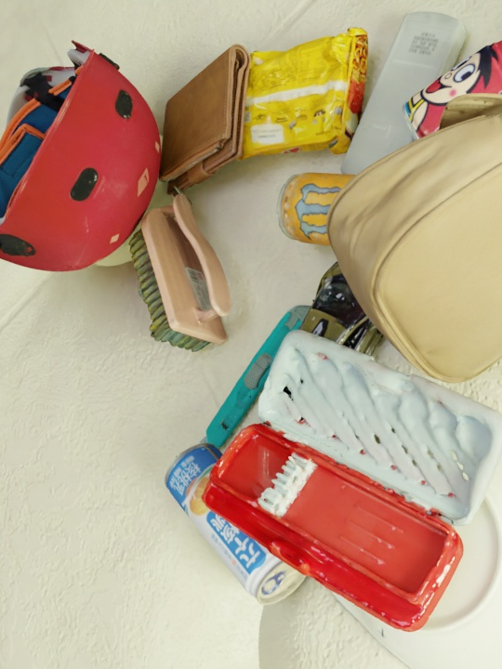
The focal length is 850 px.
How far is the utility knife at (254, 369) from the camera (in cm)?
72.2
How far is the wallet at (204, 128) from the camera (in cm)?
79.1
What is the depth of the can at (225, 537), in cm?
67.2
